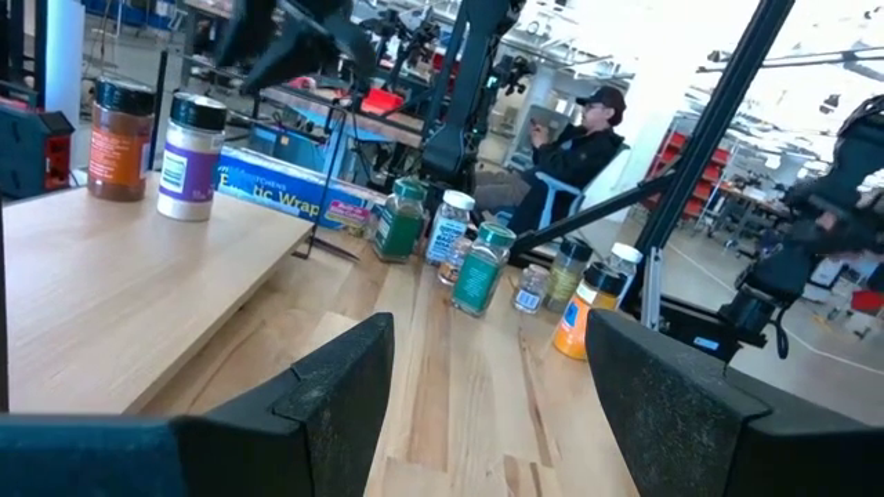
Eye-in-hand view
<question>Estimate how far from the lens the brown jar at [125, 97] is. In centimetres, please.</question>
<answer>Around 37.9 cm.</answer>
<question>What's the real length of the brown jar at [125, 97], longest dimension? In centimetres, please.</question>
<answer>It's 10.7 cm long.</answer>
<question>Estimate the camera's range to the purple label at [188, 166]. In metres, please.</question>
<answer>That's 0.405 m.</answer>
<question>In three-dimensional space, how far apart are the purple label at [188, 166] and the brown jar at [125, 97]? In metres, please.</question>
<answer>Somewhere around 0.072 m.</answer>
